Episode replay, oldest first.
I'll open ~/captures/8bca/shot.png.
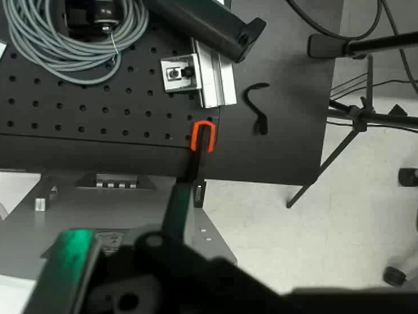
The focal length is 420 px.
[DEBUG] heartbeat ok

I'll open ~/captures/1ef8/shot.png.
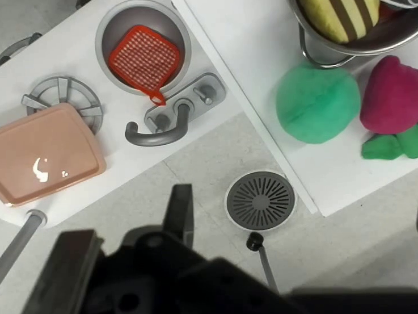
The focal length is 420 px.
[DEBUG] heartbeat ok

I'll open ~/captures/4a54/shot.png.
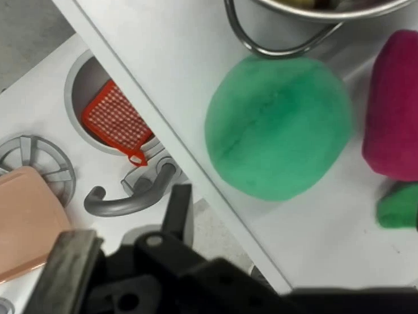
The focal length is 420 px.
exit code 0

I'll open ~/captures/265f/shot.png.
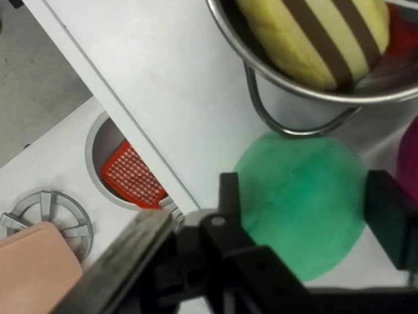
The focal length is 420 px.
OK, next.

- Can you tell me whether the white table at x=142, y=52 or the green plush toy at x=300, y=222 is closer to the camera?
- the green plush toy
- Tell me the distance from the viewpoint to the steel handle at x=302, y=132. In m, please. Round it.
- ~0.18 meters
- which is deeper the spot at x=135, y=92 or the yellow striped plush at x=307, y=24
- the spot at x=135, y=92
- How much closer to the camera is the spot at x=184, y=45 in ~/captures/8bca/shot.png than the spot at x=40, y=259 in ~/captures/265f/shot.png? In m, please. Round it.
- 0.13 meters
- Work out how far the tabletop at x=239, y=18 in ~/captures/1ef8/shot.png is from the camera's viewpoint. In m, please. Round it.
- ~0.34 meters
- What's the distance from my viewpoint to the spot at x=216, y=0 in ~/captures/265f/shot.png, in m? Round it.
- ~0.16 meters
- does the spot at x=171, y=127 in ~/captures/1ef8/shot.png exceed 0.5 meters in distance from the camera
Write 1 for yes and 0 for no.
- 1
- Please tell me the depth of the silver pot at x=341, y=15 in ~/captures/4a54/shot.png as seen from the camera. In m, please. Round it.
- ~0.15 meters
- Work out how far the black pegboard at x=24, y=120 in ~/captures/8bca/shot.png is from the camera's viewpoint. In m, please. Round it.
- ~0.49 meters
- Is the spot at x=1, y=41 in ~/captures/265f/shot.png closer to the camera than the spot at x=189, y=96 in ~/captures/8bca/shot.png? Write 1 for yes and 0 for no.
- 0
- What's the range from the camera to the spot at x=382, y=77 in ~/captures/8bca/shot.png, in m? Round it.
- ~1.28 meters
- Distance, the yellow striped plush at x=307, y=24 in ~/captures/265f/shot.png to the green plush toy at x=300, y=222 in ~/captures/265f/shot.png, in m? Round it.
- ~0.08 meters
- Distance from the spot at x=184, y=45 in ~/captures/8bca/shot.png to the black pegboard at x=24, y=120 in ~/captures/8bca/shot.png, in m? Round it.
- ~0.20 meters
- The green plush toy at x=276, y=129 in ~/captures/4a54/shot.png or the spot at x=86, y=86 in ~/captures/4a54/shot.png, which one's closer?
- the green plush toy at x=276, y=129 in ~/captures/4a54/shot.png
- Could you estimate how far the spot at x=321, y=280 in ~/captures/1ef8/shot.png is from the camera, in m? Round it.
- ~1.51 meters
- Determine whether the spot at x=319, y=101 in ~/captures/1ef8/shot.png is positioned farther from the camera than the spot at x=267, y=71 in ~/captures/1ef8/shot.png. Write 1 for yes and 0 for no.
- 0
